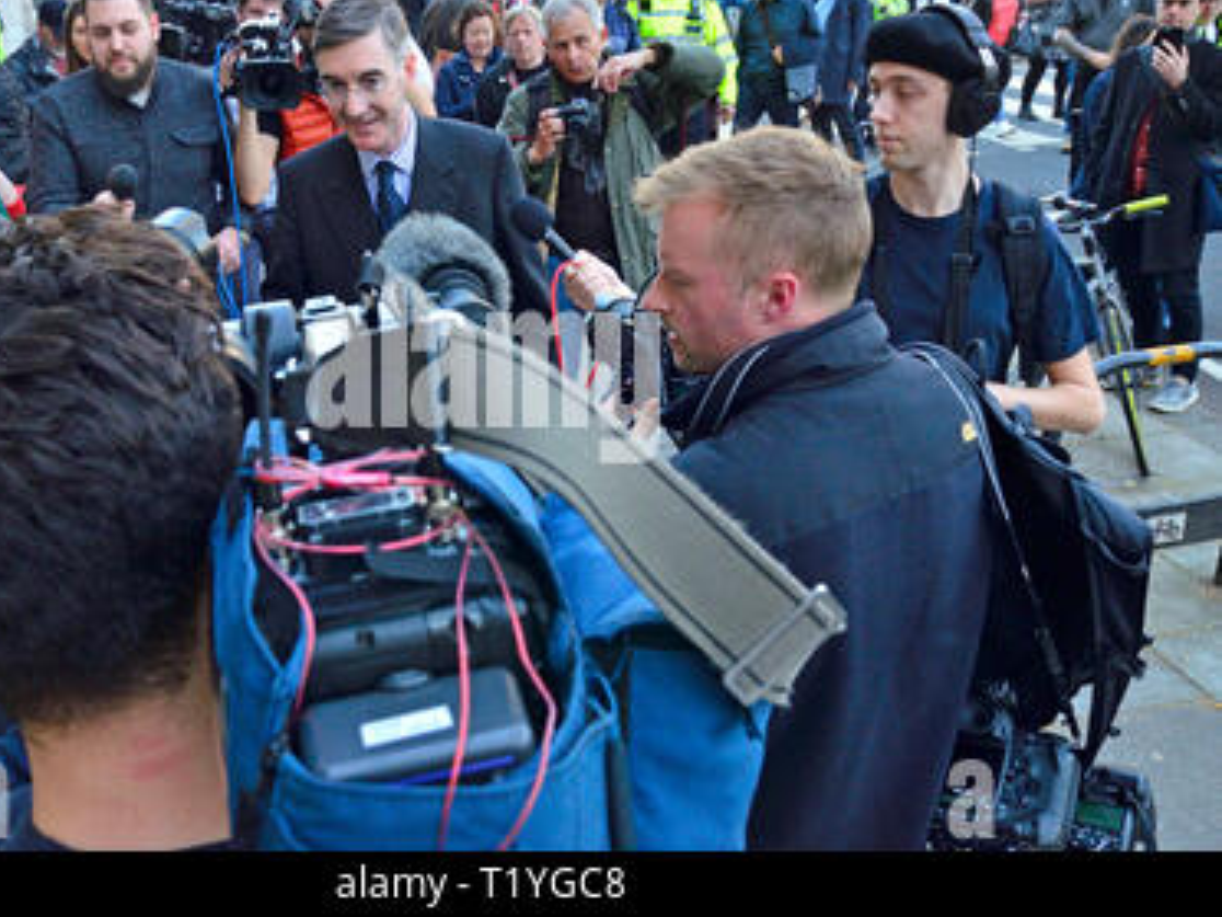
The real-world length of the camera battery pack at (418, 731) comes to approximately 0.16 m.
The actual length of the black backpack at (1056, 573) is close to 0.48 m.
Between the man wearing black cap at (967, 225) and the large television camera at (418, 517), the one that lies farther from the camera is the man wearing black cap.
